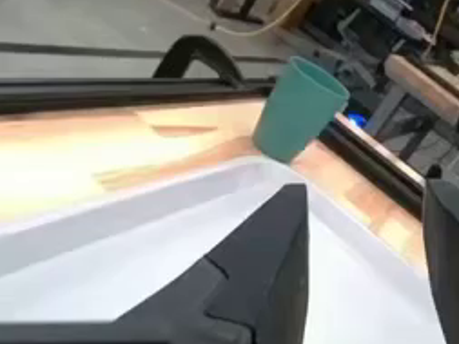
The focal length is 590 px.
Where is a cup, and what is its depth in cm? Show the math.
Pixel: (311, 96)
Edge pixels: (269, 96), (321, 129)
Size in pixels = √((321 - 269)² + (129 - 96)²) = 62 px
Real size ≈ 6.8 cm
Distance from the camera = focal length × real size / size in pixels = 590 × 6.8 / 62 = 64.7 cm
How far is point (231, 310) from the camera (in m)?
0.061
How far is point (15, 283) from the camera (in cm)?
30.6
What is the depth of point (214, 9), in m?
5.179
